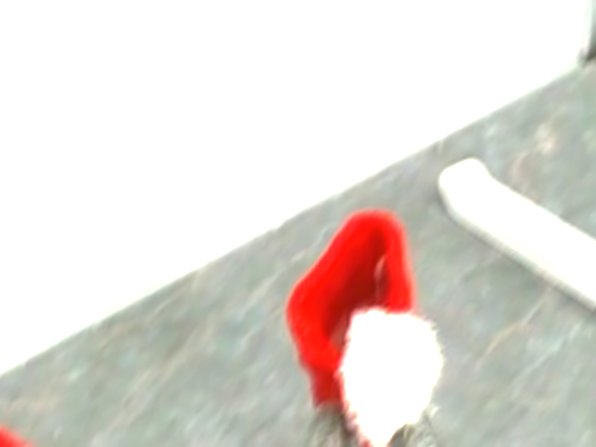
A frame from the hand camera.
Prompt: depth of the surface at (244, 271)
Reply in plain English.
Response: About 64.9 centimeters.

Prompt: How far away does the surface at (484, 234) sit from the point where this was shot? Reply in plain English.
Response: 66.4 centimeters or so.

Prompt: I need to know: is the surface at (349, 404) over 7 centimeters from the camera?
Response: yes

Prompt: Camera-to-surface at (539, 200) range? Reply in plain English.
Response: Close to 69.5 centimeters.

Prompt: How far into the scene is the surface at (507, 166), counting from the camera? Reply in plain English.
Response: 73.4 centimeters from the camera.

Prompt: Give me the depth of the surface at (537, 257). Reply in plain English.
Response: Maybe 63.1 centimeters.

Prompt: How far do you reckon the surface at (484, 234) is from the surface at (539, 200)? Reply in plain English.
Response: About 6.0 centimeters.

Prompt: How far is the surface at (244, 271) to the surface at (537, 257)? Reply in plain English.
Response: 19.0 centimeters or so.

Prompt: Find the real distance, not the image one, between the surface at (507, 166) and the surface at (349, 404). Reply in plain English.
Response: 62.3 centimeters

